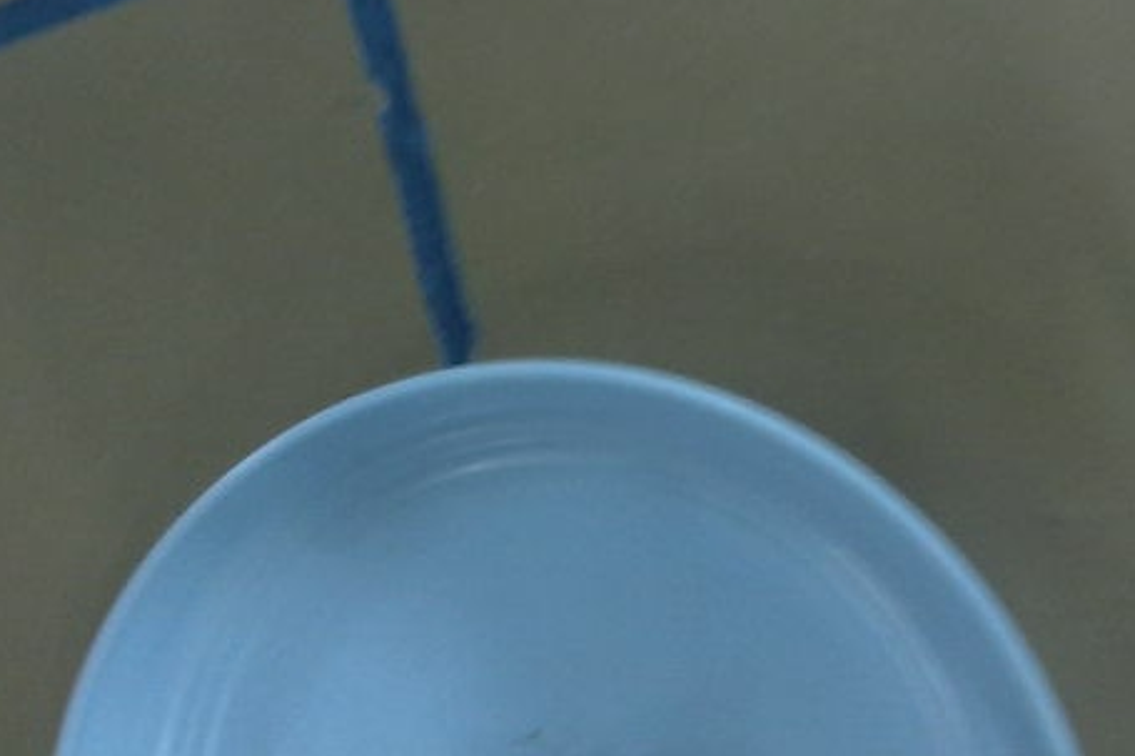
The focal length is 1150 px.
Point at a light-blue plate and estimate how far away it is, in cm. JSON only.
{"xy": [507, 600], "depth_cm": 23.1}
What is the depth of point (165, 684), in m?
0.231
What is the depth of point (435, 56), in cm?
24.3
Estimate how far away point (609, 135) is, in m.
0.236
